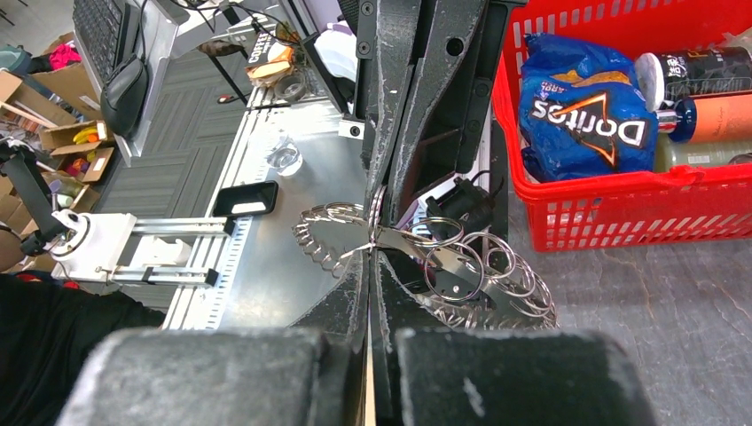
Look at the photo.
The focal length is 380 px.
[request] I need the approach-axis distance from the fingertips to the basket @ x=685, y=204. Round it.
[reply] 19 centimetres
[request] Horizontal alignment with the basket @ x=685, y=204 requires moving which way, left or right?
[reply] right
